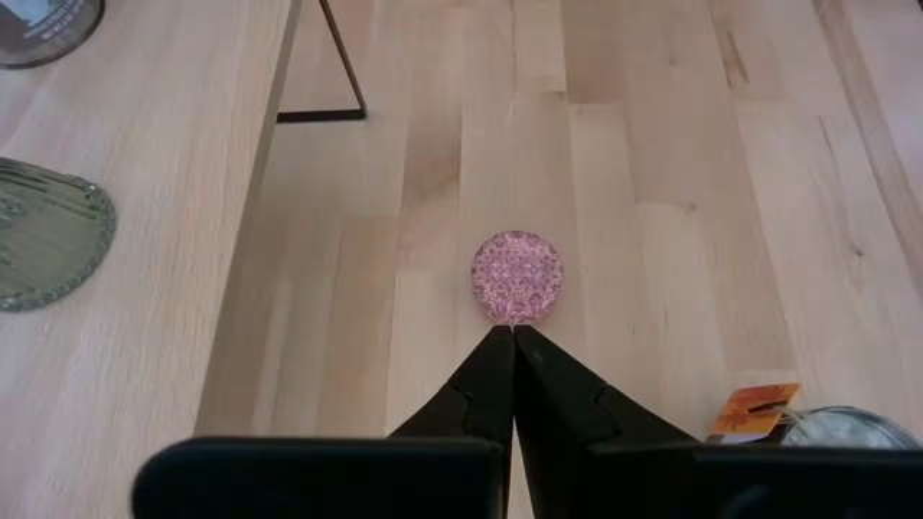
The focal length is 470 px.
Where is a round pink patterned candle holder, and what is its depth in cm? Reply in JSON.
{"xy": [517, 268], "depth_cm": 31.8}
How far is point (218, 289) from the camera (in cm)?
20.7
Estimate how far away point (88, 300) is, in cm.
20.9
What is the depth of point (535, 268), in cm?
31.7
